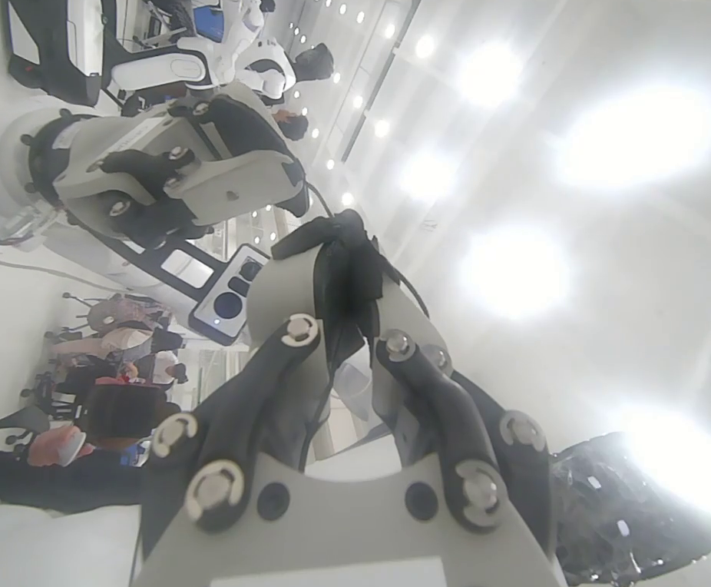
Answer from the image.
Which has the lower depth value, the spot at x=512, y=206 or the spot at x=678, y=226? the spot at x=678, y=226
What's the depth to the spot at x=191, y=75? 177 centimeters
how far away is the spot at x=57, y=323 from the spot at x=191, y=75 269 centimeters
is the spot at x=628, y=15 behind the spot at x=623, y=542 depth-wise yes
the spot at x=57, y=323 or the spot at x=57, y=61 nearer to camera the spot at x=57, y=61
